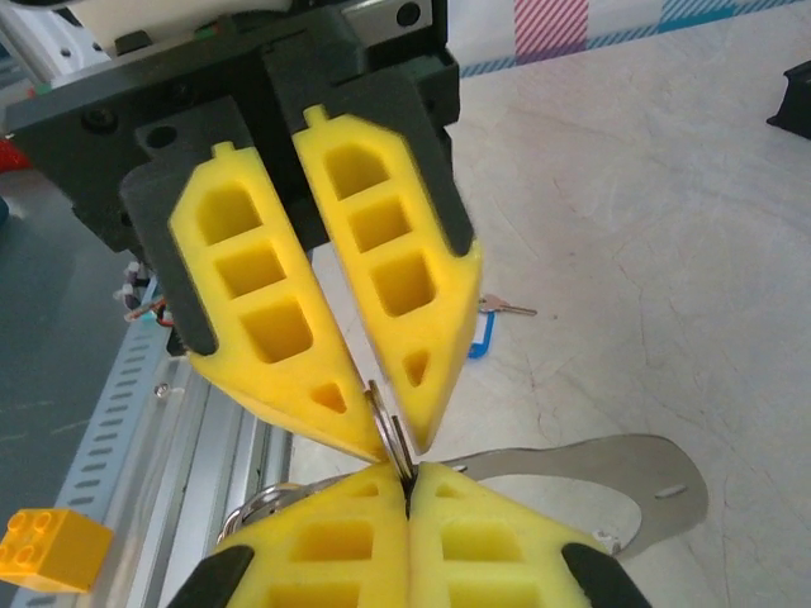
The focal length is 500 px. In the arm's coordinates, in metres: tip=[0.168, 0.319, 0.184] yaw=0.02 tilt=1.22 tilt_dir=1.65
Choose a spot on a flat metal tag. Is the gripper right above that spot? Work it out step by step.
Flat metal tag: at (621, 488)
Going straight down, the gripper lands: below the image
Gap right in the image ≈ 0.081 m
Gap up in the image ≈ 0.065 m
Image right, in the arm's axes = (cos(yaw), sin(yaw)) = (cos(0.02), sin(0.02)) = (1.000, 0.020)
Image up, in the arm's axes = (-sin(yaw), cos(yaw)) = (-0.020, 1.000)
Move = gap right * image right + gap up * image up = 0.081 * (1.000, 0.020) + 0.065 * (-0.020, 1.000) = (0.080, 0.067) m
Target = tip + move = (0.168, 0.319) + (0.080, 0.067) = (0.248, 0.386) m
Distance to move = sqrt(0.080^2 + 0.067^2) = 0.104 m
Lined up (within 0.02 m)? 0.104 >= 0.02, so no
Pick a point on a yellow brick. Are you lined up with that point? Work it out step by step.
Yellow brick: at (44, 547)
Going straight down, the gripper lands: below the image
Gap right in the image ≈ -0.207 m
Gap up in the image ≈ 0.044 m
Image right, in the arm's axes = (cos(yaw), sin(yaw)) = (cos(0.02), sin(0.02)) = (1.000, 0.020)
Image up, in the arm's axes = (-sin(yaw), cos(yaw)) = (-0.020, 1.000)
Move = gap right * image right + gap up * image up = -0.207 * (1.000, 0.020) + 0.044 * (-0.020, 1.000) = (-0.208, 0.040) m
Target = tip + move = (0.168, 0.319) + (-0.208, 0.040) = (-0.040, 0.359) m
Distance to move = sqrt((-0.208)^2 + 0.040^2) = 0.212 m
Lined up (within 0.02 m)? 0.212 >= 0.02, so no
